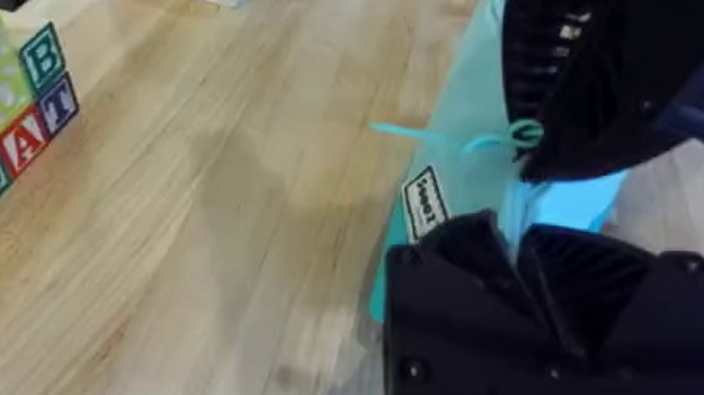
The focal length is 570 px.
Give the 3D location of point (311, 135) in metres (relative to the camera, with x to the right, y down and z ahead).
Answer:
(-0.024, -0.037, 0.342)

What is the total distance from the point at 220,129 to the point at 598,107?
23.2 cm

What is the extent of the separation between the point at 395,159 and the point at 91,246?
0.545ft

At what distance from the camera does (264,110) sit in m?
0.35

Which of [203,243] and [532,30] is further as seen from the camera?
[203,243]

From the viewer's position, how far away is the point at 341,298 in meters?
0.27

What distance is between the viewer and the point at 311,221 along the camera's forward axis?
299mm

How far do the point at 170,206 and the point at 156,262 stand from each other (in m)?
0.03

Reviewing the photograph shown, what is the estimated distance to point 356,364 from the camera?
9.82 inches

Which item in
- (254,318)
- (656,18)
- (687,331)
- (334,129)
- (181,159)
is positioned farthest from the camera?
(334,129)

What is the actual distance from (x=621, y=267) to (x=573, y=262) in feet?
0.04

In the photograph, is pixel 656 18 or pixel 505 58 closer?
pixel 656 18

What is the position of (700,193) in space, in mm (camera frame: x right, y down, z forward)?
(211, -2, 338)

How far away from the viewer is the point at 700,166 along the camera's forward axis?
0.35 meters

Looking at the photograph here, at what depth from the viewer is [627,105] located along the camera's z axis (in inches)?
5.65

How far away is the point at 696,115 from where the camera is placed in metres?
0.14

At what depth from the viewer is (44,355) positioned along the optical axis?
0.24 m

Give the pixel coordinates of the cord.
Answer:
[468,143]
